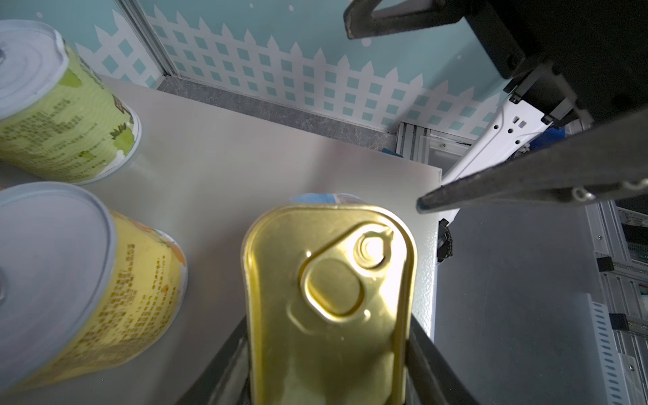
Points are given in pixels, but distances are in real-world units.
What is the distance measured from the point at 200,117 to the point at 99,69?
0.597 m

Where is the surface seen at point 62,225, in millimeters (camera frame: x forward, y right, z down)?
(95, -111, 12)

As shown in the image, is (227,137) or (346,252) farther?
(227,137)

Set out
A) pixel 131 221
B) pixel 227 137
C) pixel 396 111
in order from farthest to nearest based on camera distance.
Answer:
pixel 396 111 → pixel 227 137 → pixel 131 221

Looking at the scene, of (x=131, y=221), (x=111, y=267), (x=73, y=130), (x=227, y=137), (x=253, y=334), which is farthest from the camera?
(x=227, y=137)

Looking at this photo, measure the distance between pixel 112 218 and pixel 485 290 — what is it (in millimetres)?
619

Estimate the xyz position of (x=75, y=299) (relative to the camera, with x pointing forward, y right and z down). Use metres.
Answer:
(0.085, -0.094, 0.036)

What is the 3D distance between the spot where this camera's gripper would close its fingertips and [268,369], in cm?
2.9

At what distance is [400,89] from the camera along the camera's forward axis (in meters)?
0.570

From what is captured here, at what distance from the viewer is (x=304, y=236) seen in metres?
0.070

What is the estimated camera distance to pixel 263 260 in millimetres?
69

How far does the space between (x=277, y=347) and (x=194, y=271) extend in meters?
0.104

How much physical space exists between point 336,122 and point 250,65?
280mm

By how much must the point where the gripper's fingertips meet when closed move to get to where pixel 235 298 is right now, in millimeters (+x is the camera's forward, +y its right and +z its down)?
(47, -58, 9)

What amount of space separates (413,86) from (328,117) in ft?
0.851

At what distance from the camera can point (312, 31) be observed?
50.5 centimetres

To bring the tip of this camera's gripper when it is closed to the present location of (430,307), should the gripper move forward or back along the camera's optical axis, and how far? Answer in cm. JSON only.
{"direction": "forward", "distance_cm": 5.2}

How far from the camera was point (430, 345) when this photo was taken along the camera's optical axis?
0.241ft

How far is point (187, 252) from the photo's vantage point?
5.94 inches

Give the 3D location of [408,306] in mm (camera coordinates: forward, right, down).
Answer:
(75, 26, 34)

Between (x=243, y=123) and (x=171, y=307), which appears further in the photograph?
(x=243, y=123)

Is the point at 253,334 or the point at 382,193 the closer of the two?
the point at 253,334

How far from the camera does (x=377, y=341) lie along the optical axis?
0.243 feet

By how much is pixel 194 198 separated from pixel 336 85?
0.537 meters

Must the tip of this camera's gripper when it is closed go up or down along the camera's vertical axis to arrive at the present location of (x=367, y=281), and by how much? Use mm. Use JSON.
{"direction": "up", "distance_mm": 25}

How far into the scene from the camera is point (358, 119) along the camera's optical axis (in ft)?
2.270

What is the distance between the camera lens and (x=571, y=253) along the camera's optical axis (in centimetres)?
53.8
